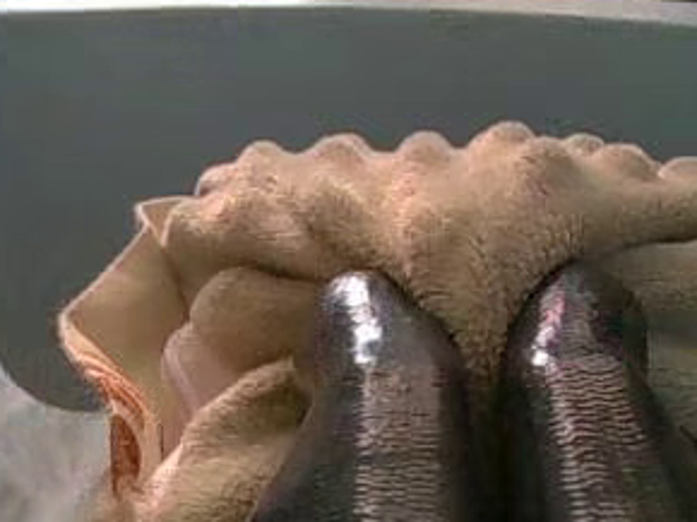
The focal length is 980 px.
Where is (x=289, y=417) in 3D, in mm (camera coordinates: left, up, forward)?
(6, -16, 102)

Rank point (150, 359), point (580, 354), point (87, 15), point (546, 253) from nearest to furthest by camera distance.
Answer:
point (580, 354) → point (546, 253) → point (150, 359) → point (87, 15)

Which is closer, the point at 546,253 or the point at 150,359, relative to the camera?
the point at 546,253

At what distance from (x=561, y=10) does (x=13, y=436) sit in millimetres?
799

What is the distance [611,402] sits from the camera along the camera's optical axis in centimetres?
7.0

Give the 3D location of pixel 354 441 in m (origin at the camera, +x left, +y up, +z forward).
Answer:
(-0.001, -0.012, 0.066)

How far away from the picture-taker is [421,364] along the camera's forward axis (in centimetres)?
7.5

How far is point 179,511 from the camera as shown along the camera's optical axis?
0.313 feet

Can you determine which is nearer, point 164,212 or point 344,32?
point 164,212

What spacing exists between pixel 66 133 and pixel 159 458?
0.844 ft

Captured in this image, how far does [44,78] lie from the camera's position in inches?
13.87

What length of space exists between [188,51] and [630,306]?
28.5 cm

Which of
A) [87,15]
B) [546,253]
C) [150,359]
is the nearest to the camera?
[546,253]

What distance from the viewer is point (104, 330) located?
142 mm

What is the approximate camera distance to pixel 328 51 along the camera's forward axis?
350mm

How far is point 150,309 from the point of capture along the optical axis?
0.465 ft

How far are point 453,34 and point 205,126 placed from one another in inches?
3.76

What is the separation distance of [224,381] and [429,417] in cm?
5.2

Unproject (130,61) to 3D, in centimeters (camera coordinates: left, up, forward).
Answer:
(7.6, 7.0, 35.0)

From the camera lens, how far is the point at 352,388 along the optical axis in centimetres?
7.2

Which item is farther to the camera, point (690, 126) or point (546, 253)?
point (690, 126)

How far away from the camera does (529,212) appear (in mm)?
105

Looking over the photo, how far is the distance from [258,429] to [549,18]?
0.28 metres
